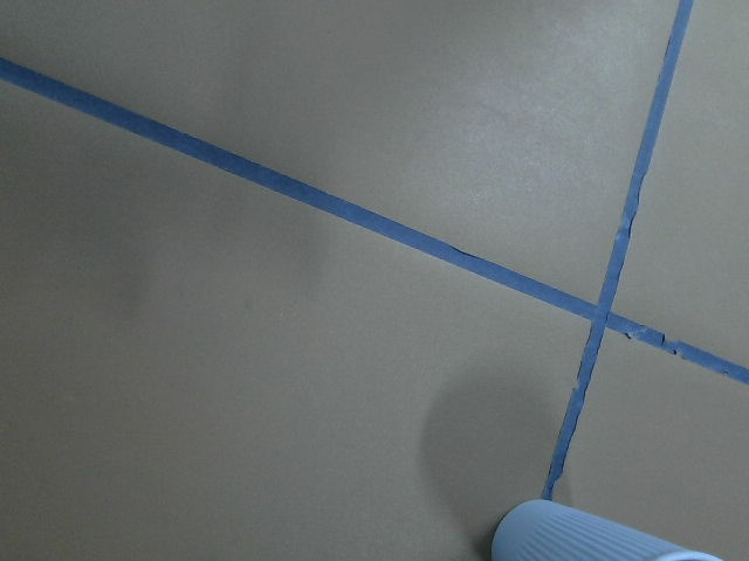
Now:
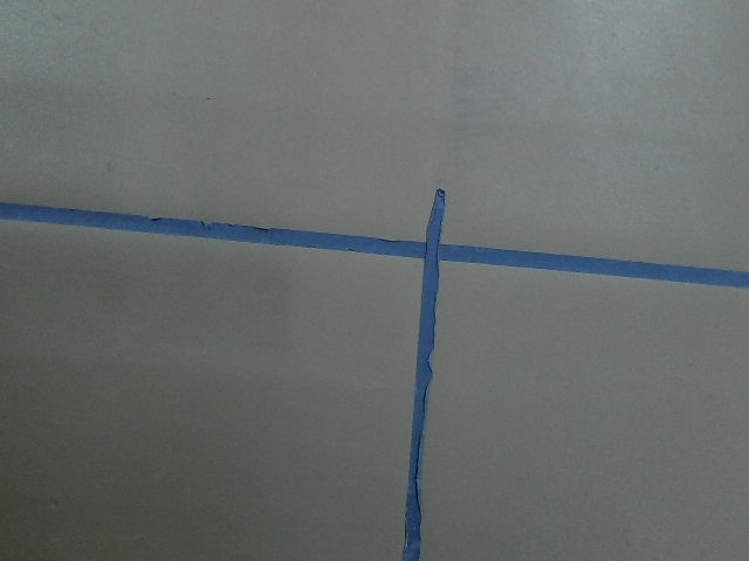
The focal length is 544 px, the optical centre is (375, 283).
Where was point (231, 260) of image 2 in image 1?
out of view
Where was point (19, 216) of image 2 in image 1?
out of view
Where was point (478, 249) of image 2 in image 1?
out of view
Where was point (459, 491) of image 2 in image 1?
out of view
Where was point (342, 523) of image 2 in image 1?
out of view
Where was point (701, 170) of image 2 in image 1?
[275, 50]
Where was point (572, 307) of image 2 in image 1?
[53, 146]
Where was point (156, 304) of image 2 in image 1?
out of view
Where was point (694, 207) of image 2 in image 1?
[250, 86]
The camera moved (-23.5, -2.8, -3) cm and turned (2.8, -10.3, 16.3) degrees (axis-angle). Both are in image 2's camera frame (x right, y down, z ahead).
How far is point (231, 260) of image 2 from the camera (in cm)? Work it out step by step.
Match in image 1: out of view, so can't triangulate
Depth ≈ 31.9 cm
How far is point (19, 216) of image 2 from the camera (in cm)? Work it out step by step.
Match in image 1: out of view, so can't triangulate
Depth ≈ 31.9 cm
